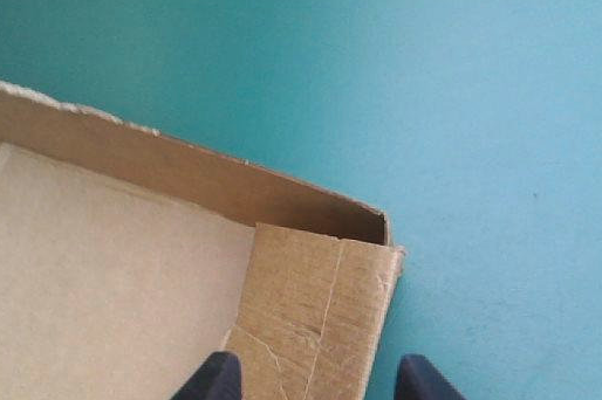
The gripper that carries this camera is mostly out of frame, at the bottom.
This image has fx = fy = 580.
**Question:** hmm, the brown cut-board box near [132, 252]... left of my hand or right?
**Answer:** Left.

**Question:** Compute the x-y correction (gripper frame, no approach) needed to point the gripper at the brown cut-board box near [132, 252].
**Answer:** 11.3 cm to the left, then 6.1 cm down.

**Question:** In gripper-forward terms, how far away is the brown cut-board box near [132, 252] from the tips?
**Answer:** 23.5 cm.

